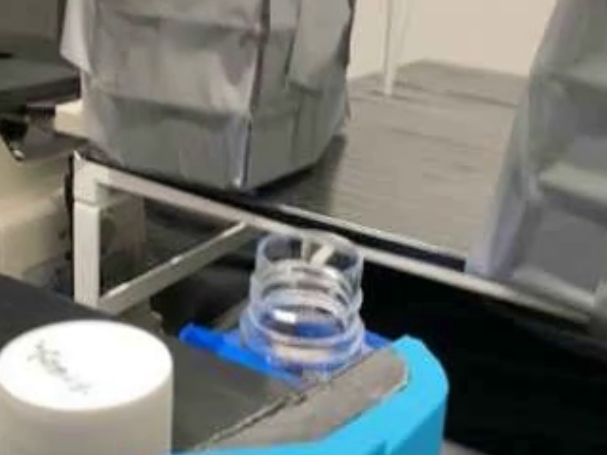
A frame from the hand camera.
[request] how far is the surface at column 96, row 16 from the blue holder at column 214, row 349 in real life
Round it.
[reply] Roughly 19 centimetres.
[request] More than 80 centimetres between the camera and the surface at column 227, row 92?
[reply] No.
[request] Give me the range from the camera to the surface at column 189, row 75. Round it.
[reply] Roughly 36 centimetres.
